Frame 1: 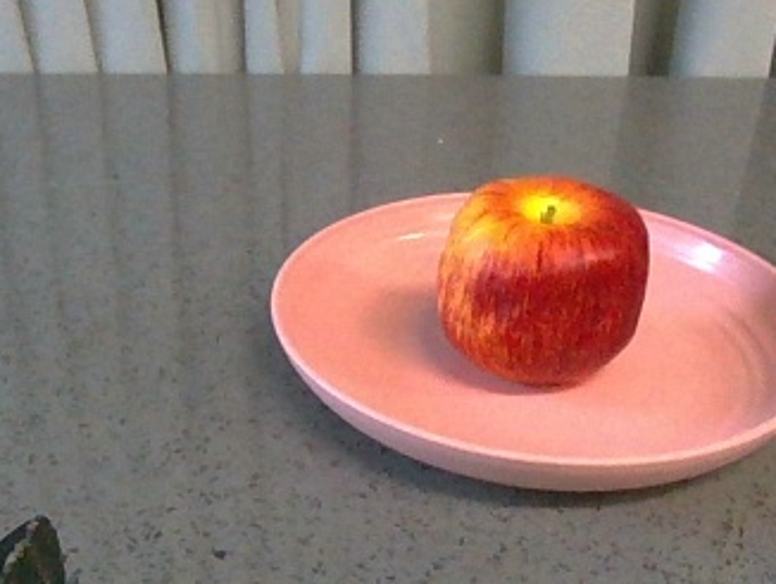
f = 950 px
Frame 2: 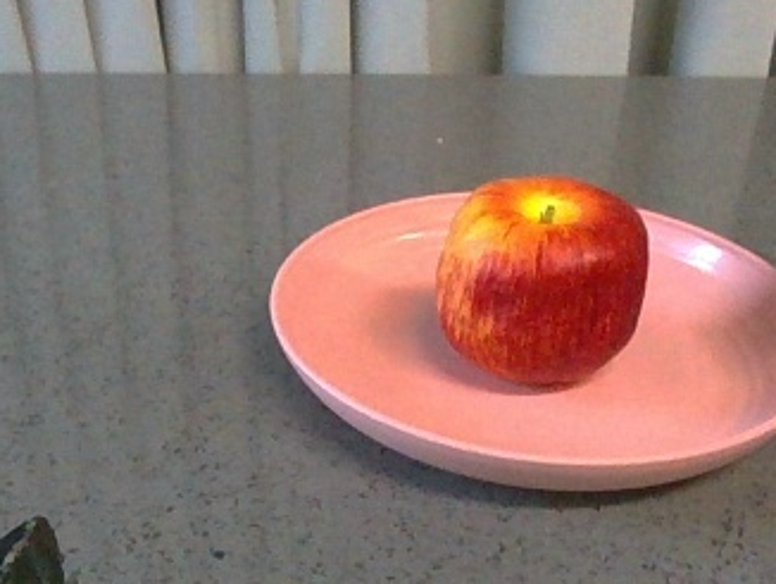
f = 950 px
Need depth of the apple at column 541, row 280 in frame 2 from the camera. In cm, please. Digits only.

29.4

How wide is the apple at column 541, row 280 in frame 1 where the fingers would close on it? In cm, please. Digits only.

6.7

